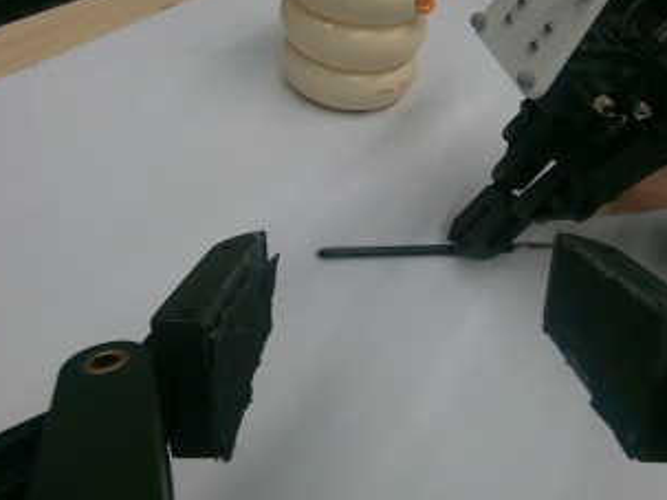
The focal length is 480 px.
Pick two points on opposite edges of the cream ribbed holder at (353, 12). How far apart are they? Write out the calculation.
Physical span: about 9.1 cm
Opposite edges: (285, 40), (421, 40)
Span in pixels = 421 - 285 = 136 px
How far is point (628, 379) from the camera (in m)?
0.075
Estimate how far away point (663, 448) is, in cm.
7.2
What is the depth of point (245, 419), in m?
0.200
